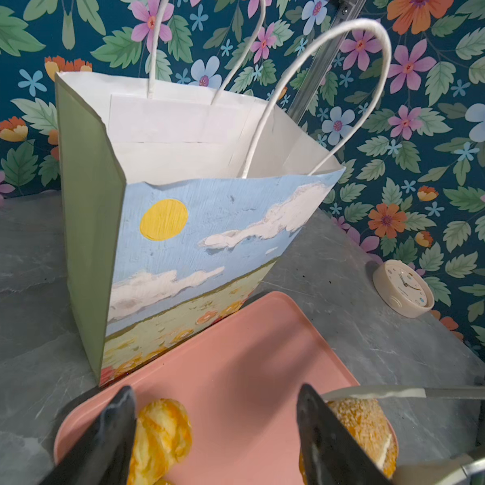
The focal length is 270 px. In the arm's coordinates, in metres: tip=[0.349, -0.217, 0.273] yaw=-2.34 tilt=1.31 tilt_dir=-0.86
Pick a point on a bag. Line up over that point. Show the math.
Bag: pixel (203, 235)
Spot straight below the gripper: below the image
Gap right in the image: about -0.001 m
Gap up in the image: about 0.109 m
Image right, in the arm's axes = (cos(yaw), sin(yaw)) = (cos(-2.34), sin(-2.34)) = (-0.696, -0.718)
Image up, in the arm's axes = (-sin(yaw), cos(yaw)) = (0.718, -0.696)
Move = gap right * image right + gap up * image up = -0.001 * (-0.696, -0.718) + 0.109 * (0.718, -0.696) = (0.079, -0.075) m
New position = tip + move = (0.349, -0.217) + (0.079, -0.075) = (0.428, -0.292) m
Length of the move = sqrt(0.079^2 + (-0.075)^2) = 0.109 m
Lined up before moving (within 0.02 m)? 0.109 >= 0.02, so no
